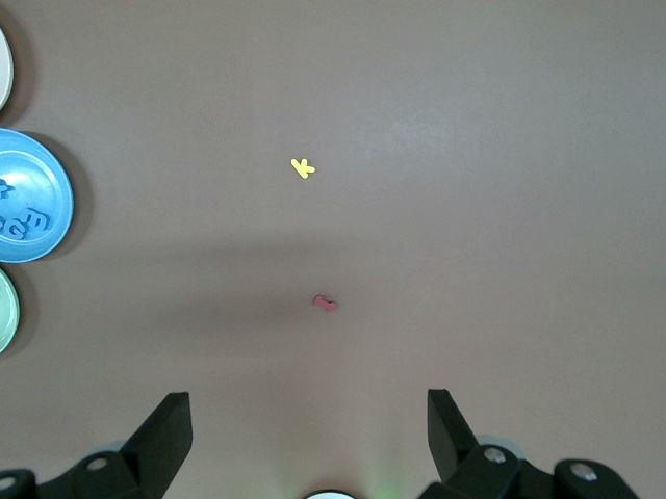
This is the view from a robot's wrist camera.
In this image, which is closer: the spot at (512,143) or the spot at (263,450)?
A. the spot at (263,450)
B. the spot at (512,143)

B

Could you estimate how far the spot at (277,124) is from the camera?
A. 23.2 inches
B. 13.0 inches

A

What distance separates the spot at (375,372) from the camera?
A. 5.9 inches
B. 25.9 inches
C. 2.8 inches
D. 12.4 inches

B

